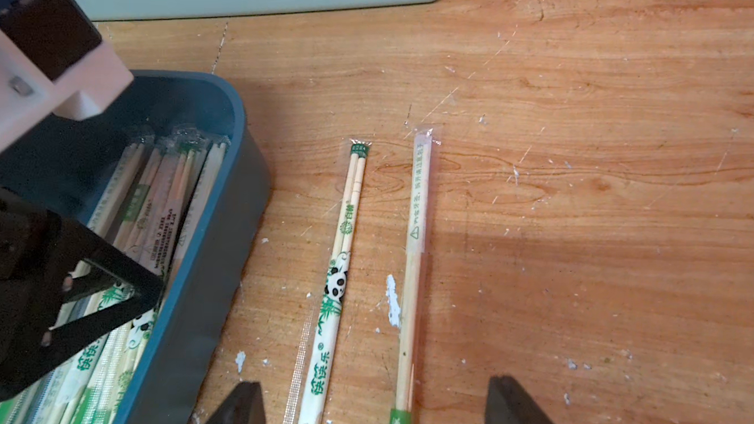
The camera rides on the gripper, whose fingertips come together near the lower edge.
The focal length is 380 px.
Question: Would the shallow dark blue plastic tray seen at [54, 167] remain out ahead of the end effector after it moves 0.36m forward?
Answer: No

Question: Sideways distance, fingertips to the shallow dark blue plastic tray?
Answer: Left 0.223m

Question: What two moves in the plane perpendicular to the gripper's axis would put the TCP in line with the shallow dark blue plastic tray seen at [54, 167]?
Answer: Left 0.223m and down 0.021m

